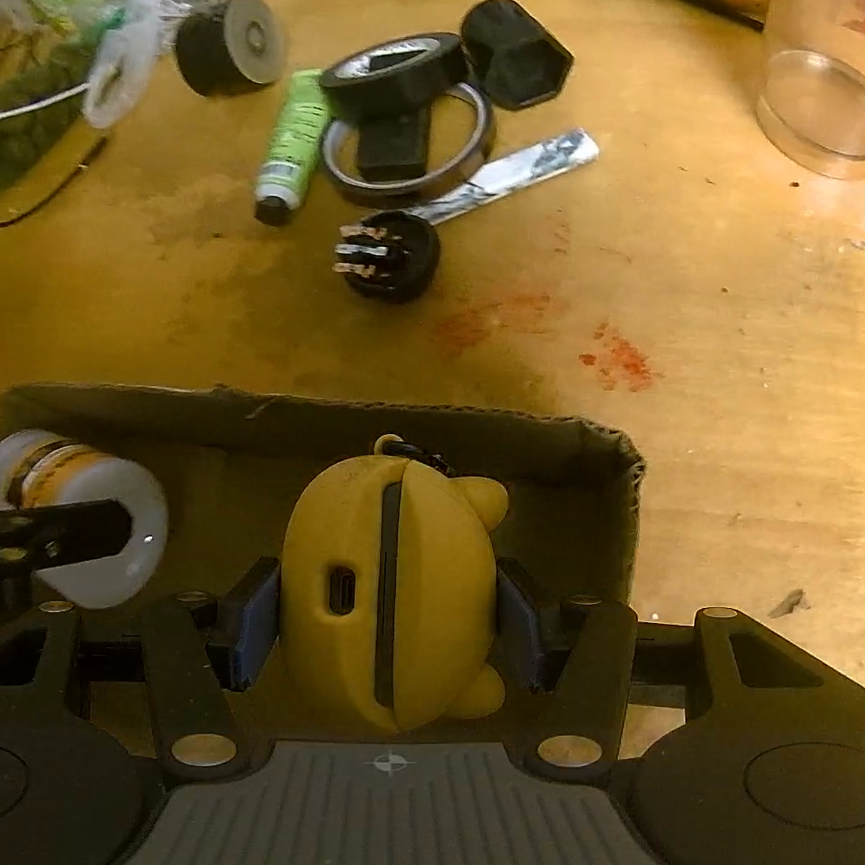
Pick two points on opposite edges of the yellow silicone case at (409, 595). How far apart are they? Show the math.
Real size ≈ 4.3 cm
Edges: (281, 592), (494, 597)
Apparent size = √((494 - 281)² + (597 - 592)²) = 213 px
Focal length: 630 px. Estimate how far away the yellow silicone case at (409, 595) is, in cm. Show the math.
Depth = focal length · real size / apparent size = 630 · 4.3 / 213 = 12.7 cm
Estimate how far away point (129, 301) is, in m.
0.317
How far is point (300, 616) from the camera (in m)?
0.118
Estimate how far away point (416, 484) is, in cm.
12.9
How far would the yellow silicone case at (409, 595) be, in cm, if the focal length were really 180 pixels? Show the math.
Depth = focal length · real size / apparent size = 180 · 4.3 / 213 = 3.6 cm
